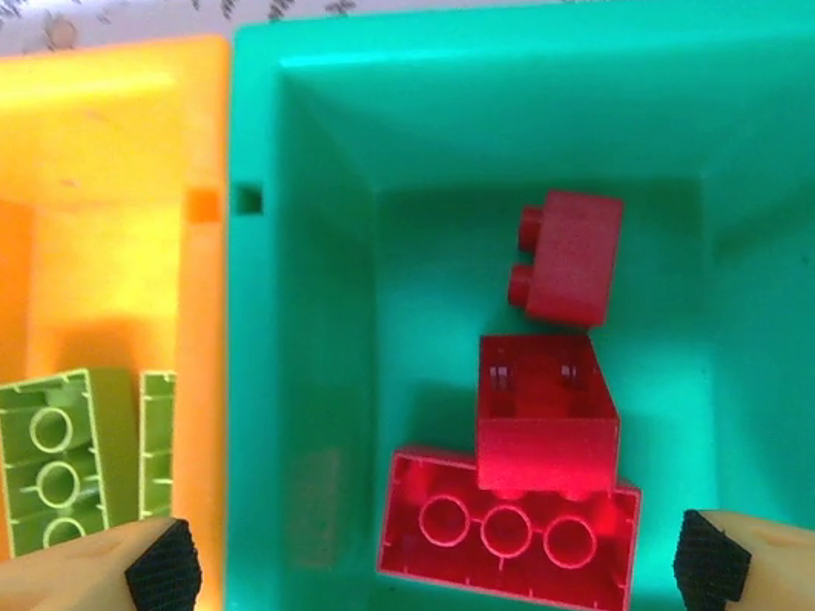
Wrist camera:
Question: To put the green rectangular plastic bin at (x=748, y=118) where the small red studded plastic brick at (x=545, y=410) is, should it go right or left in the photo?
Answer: left

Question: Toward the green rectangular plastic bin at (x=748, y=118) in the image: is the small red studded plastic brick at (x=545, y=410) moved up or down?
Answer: up

